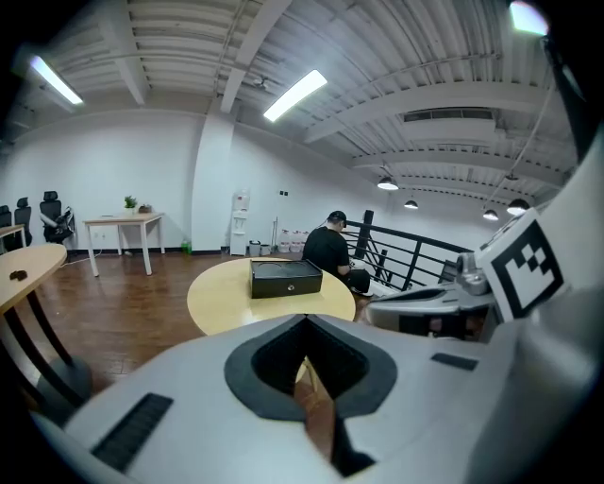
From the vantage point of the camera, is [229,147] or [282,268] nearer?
[282,268]

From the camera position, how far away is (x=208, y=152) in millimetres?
1924

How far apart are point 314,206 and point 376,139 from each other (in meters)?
2.238

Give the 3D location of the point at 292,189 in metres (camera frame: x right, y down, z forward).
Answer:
(-0.293, -1.313, 3.224)

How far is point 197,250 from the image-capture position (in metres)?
2.280

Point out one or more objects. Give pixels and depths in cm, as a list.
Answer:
- box [286, 279]: 43.7 cm

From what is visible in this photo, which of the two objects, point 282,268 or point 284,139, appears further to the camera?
point 284,139

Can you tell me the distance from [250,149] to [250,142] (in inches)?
6.25

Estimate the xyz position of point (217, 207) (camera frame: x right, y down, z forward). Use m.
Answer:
(-1.581, -0.685, 2.311)

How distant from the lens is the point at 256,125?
2.296 metres

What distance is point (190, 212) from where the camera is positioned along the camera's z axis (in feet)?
7.185

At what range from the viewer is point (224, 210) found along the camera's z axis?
2515mm

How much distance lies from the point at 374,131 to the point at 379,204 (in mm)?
3756

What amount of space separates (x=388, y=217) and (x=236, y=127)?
633.9 cm

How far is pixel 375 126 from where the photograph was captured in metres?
2.168

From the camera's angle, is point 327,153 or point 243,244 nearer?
point 243,244

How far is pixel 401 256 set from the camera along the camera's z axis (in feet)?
15.313

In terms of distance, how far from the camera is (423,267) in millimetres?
4207
